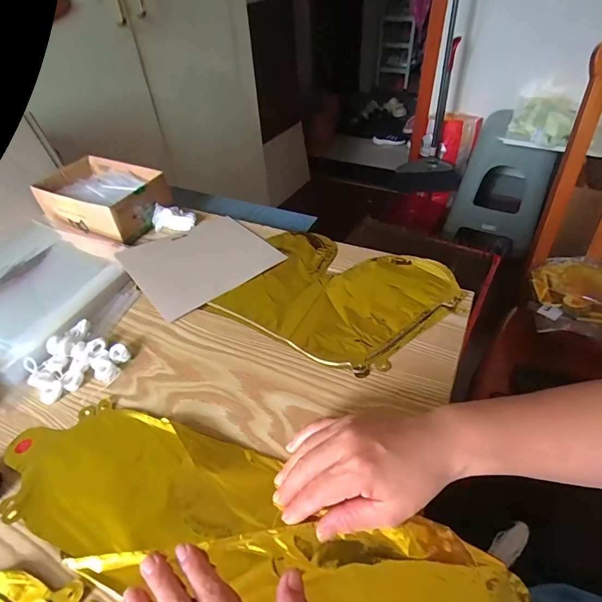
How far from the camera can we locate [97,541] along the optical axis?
1.012ft

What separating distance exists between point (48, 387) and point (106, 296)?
0.148m

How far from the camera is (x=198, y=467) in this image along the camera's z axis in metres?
0.342

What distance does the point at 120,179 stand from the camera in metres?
0.663

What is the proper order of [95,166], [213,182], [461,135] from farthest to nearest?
[461,135] → [213,182] → [95,166]

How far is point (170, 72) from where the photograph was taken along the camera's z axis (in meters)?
1.188

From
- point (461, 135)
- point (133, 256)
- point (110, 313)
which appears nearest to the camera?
point (110, 313)

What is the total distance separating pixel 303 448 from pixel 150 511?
138 millimetres

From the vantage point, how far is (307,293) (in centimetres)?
50.8

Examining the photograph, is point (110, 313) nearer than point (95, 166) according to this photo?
Yes

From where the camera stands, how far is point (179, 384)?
417 millimetres

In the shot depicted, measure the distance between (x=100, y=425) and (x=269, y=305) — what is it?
23.0 centimetres

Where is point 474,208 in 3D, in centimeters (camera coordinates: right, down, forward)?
(85.3, -45.7, 189.5)

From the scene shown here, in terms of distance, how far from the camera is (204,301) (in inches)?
20.17

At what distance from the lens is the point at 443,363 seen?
417 mm

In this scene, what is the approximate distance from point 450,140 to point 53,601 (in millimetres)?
2179

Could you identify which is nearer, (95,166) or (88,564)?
(88,564)

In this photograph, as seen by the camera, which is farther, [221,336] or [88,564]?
[221,336]

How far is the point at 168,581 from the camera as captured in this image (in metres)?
0.278

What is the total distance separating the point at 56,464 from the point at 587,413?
1.481ft

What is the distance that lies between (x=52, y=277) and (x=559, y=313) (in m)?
0.918

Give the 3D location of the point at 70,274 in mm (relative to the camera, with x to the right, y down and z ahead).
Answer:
(-317, -36, 531)

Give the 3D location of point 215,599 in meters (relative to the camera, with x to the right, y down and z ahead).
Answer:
(-0.058, 0.202, 0.261)
